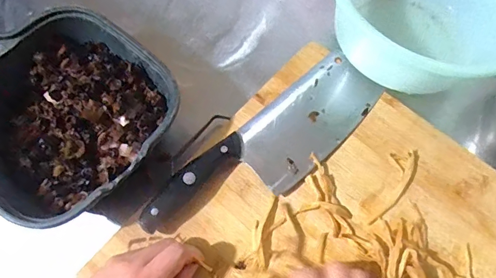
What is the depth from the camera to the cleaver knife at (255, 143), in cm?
42.9
